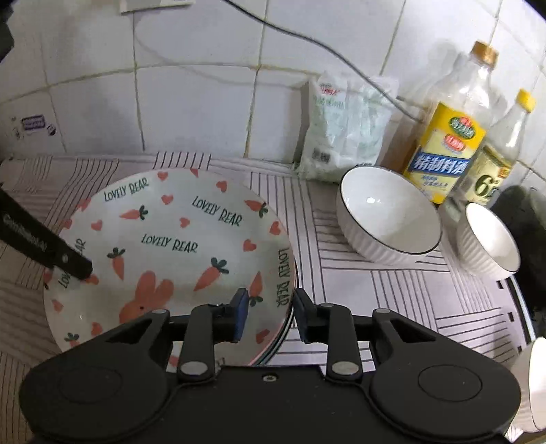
lens-to-pixel (198,220) distance: 231 mm
nearer item, pixel (75,175) vs pixel (190,37): pixel (190,37)
pixel (269,80) distance from viewpoint: 279 mm
